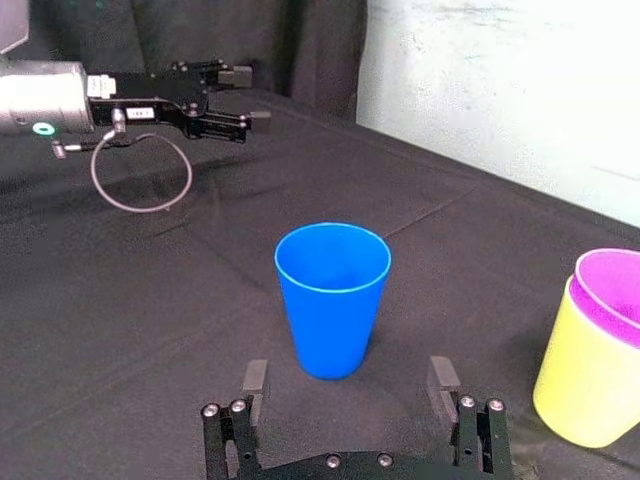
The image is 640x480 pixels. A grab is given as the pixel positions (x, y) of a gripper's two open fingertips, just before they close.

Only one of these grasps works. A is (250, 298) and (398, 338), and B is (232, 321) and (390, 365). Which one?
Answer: A

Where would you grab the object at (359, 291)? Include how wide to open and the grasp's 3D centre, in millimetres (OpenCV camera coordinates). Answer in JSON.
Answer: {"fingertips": [[259, 292], [404, 296]], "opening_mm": 85, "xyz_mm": [4, 28, 232]}

